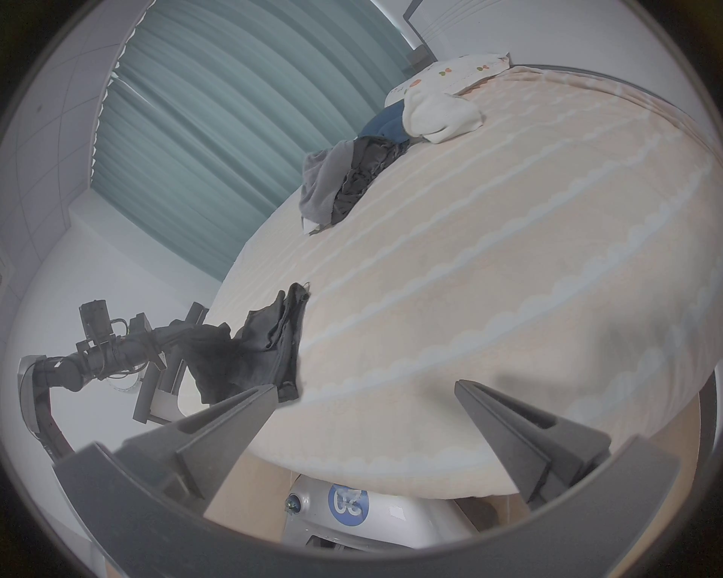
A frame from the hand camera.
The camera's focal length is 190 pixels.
1. Find the depth of point [392, 111]. (Unit: millimeters)
around 334 mm
2. Is it the case that point [254, 138] is closer to the camera than point [294, 374]? Return a boolean.
false
3. Tell me the distance from the viewpoint to point [306, 205]. (Unit: millimeters)
around 393 mm
